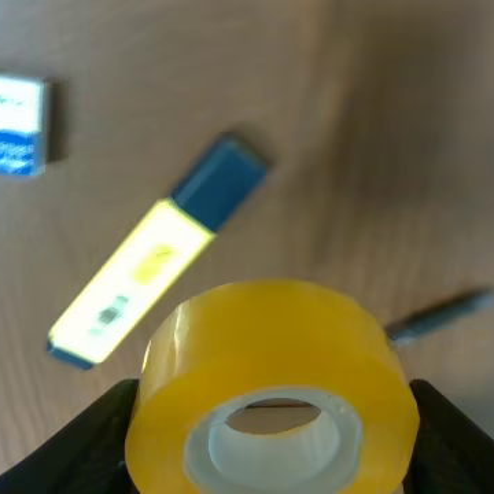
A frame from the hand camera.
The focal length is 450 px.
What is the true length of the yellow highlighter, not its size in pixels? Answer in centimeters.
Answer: Measured end to end, the yellow highlighter is approximately 11.5 cm.
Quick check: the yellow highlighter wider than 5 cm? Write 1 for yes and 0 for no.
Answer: 0
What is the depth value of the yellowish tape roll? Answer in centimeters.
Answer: Seen from the camera, the yellowish tape roll lies at a depth of 7.1 cm.
